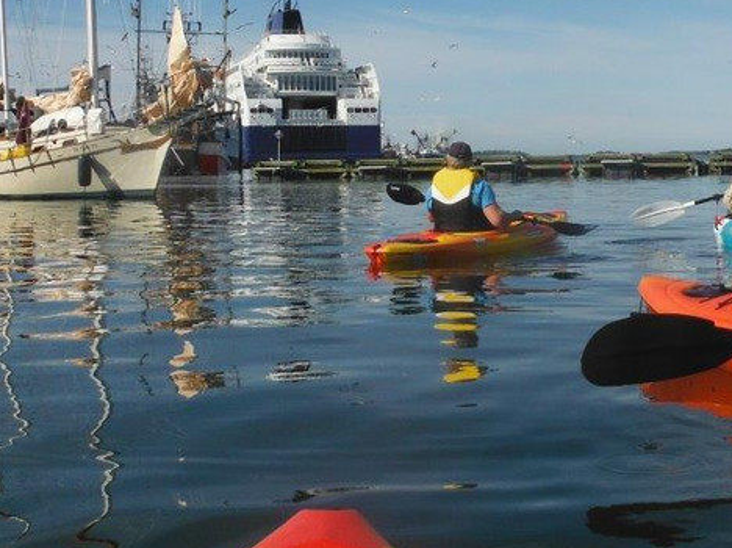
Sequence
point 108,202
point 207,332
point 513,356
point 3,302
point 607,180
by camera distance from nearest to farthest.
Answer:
point 513,356
point 207,332
point 3,302
point 108,202
point 607,180

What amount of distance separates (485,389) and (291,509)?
2.42 meters

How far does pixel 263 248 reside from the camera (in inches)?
712

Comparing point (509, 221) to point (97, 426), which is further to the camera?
point (509, 221)

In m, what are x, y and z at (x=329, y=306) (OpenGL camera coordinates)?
(-0.34, -0.30, -10.91)

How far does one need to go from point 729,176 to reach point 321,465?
50.4 metres

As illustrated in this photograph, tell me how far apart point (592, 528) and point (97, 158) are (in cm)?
3168

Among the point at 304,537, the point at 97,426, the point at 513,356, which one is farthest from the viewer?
the point at 513,356

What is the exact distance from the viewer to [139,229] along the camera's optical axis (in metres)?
22.9

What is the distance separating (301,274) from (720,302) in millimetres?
7310

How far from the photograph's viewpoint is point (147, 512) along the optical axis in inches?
189

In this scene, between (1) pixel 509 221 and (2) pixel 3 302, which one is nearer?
(2) pixel 3 302

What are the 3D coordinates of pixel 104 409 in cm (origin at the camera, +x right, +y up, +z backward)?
(-153, -78, -678)

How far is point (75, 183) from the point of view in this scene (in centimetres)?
3502

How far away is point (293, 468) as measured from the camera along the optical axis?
537 centimetres

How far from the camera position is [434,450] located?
5.57 metres

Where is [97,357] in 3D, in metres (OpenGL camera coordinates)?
(-1.97, -0.60, -8.49)

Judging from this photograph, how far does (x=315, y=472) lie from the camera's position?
529 cm

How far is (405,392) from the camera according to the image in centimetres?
697

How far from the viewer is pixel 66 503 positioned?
500 centimetres

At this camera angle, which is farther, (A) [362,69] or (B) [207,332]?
(A) [362,69]

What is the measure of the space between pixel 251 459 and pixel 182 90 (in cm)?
5459

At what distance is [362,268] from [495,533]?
392 inches
